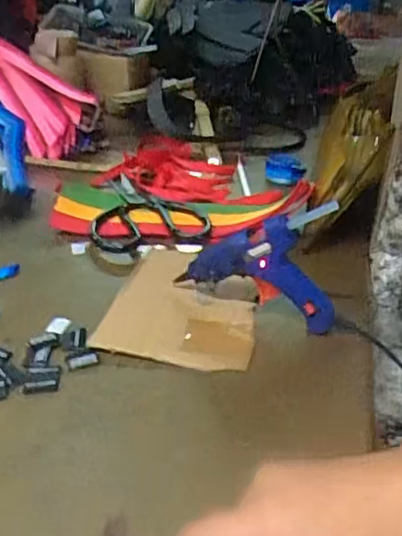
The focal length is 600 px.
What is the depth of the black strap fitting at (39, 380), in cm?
44.5
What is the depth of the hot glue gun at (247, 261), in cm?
51.5
